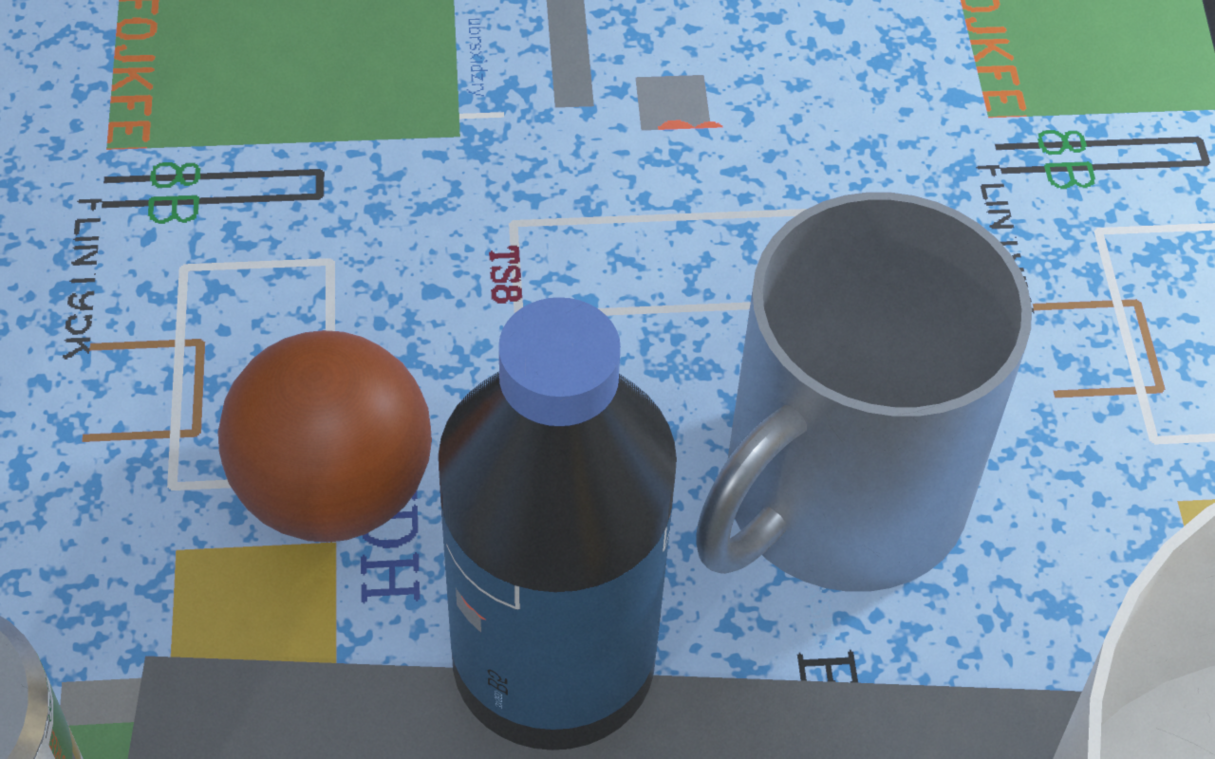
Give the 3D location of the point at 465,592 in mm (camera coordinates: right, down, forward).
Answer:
(-39, 59, 568)

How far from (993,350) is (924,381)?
0.054 m

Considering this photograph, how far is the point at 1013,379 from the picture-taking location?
0.597 meters

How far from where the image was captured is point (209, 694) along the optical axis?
2.076 ft

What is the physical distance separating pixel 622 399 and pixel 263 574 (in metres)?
0.184

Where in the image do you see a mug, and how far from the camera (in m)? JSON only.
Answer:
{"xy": [876, 340], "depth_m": 0.680}

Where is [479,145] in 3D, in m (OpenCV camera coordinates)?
(-0.047, -0.087, 0.763)

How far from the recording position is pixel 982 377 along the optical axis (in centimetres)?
64.7

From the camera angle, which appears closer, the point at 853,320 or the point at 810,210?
the point at 810,210

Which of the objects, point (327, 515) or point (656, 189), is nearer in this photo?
point (327, 515)

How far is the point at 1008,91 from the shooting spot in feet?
2.580

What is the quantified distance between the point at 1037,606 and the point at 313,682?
23.1 centimetres

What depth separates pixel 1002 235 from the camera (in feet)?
2.448

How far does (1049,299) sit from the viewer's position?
73.0 centimetres

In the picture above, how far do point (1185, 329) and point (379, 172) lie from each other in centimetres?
29.5

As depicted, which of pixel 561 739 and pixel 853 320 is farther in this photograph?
pixel 853 320

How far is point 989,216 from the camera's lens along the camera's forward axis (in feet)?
2.464

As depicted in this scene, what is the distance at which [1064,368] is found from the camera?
0.713m
